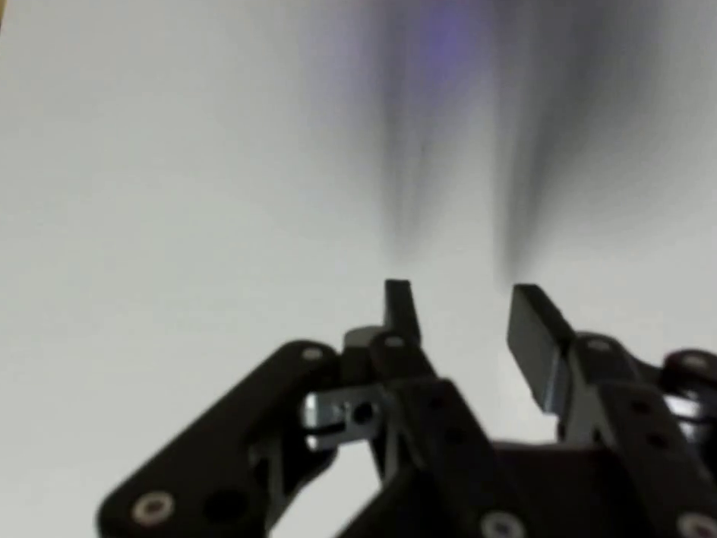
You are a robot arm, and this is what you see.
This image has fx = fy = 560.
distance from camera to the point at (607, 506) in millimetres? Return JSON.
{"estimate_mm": 84}
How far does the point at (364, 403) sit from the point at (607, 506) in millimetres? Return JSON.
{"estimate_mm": 51}
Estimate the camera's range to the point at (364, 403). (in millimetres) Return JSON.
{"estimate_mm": 119}
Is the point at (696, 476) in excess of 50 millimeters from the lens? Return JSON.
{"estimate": true}
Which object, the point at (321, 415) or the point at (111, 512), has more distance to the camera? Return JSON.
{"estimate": "point at (321, 415)"}
